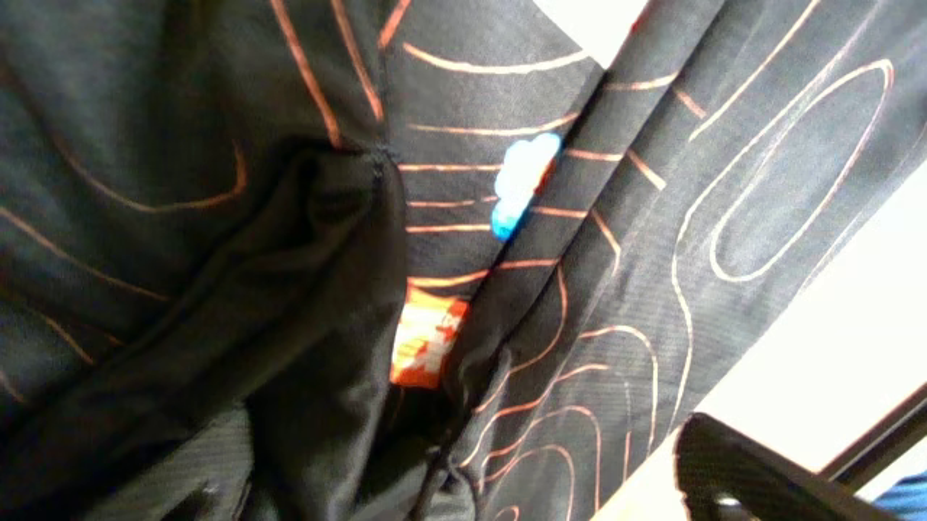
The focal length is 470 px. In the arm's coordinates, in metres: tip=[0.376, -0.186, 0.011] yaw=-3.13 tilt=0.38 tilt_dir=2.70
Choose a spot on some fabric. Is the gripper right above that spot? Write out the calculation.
Fabric: at (239, 135)
Spot straight below the gripper: (445, 389)
Gap right in the image: about -0.027 m
Gap up in the image: about 0.058 m
Image right, in the arm's axes = (cos(yaw), sin(yaw)) = (cos(-3.13), sin(-3.13)) = (-1.000, -0.012)
Image up, in the arm's axes = (-sin(yaw), cos(yaw)) = (0.012, -1.000)
Move = gap right * image right + gap up * image up = -0.027 * (-1.000, -0.012) + 0.058 * (0.012, -1.000) = (0.028, -0.058) m
New position = tip + move = (0.376, -0.186) + (0.028, -0.058) = (0.404, -0.244) m
Length of the move = sqrt(0.028^2 + (-0.058)^2) = 0.064 m
Lined up (within 0.02 m)? 0.064 >= 0.02, so no
